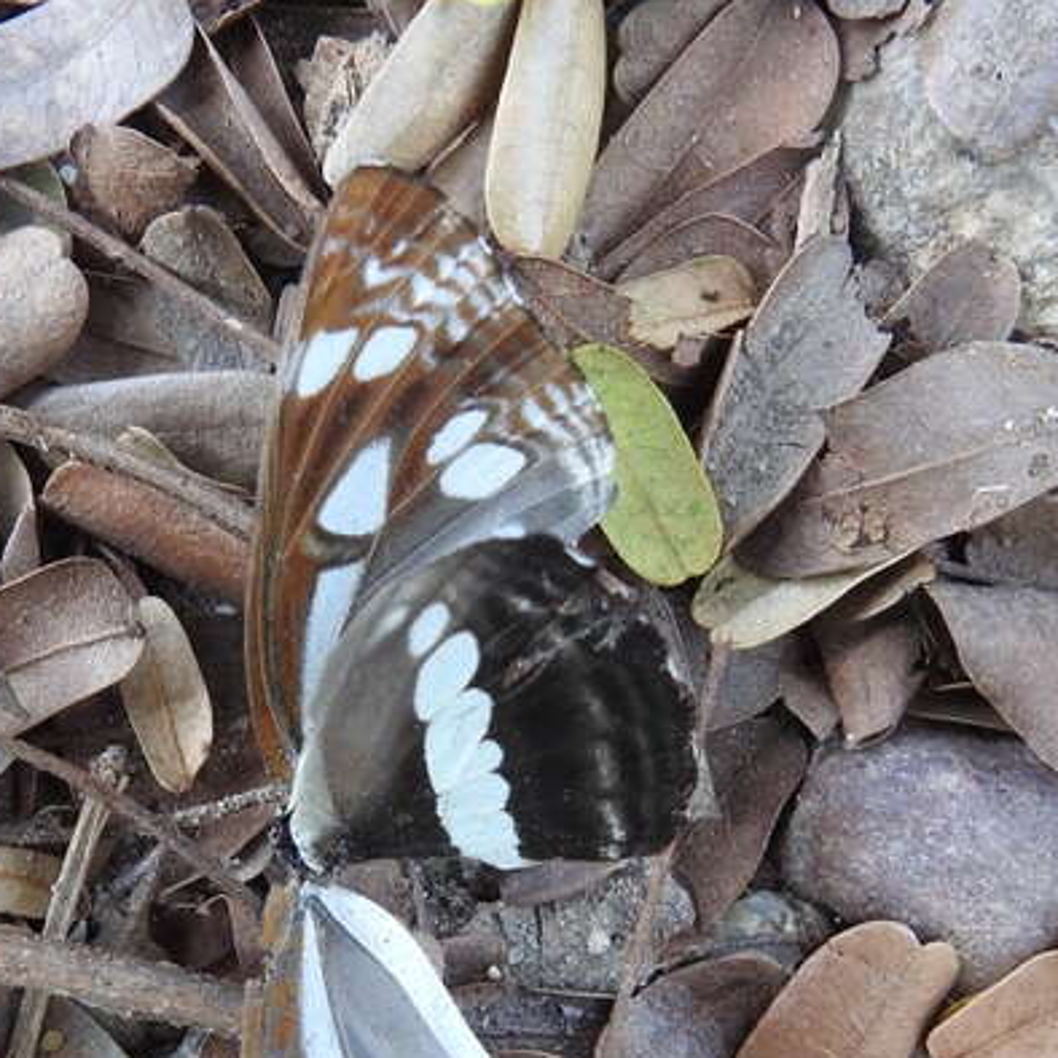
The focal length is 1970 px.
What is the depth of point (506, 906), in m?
0.109
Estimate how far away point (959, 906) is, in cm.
10.6
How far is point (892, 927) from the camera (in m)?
0.104
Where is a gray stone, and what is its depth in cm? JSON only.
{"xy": [986, 839], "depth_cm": 10.6}
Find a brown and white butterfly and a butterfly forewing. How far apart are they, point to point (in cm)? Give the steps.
Brown and white butterfly: pixel (430, 761), depth ≈ 9.9 cm
Butterfly forewing: pixel (401, 433), depth ≈ 9.6 cm
Gap in the image plane ≈ 1.6 cm
Depth gap = 9.9 - 9.6 = 0.3 cm
Distance = √(gap in the image plane² + depth gap²) = √(1.6² + 0.3²) = 1.6 cm
